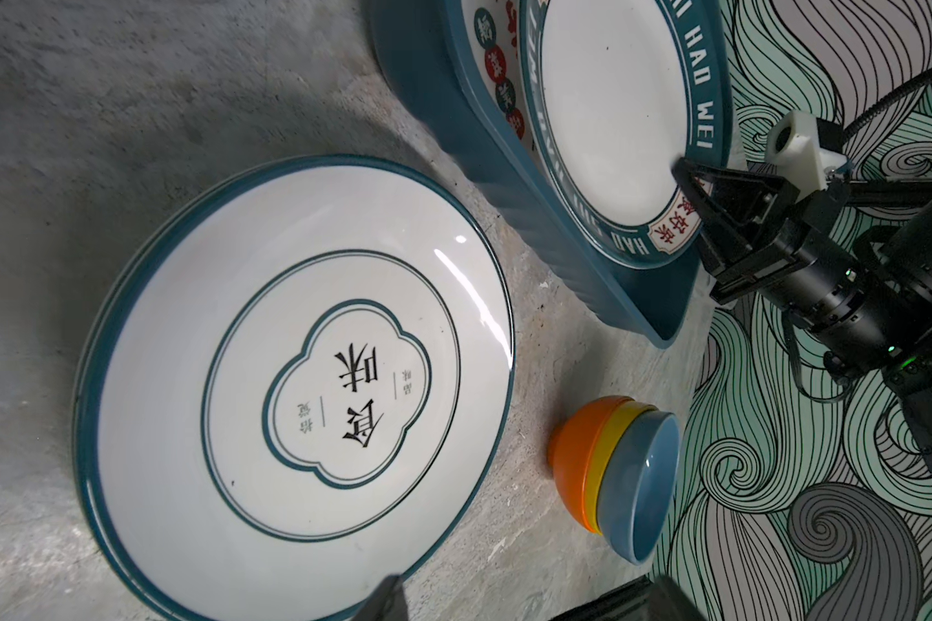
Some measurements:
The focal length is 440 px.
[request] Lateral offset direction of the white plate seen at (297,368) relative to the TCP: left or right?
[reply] Left
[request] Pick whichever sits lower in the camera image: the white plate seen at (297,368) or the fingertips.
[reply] The fingertips
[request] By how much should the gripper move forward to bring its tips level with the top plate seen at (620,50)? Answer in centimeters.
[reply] About 26.4 centimeters
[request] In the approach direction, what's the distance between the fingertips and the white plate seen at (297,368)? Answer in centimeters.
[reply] About 10.6 centimeters
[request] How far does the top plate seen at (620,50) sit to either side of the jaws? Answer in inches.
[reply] Right by 2.5 inches
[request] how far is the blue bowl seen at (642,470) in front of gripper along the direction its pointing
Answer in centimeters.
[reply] About 18.2 centimeters
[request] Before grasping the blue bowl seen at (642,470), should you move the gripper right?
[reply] Yes
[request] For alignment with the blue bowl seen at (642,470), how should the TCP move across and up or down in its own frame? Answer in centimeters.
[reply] Right by 8.6 centimeters, down by 12.9 centimeters
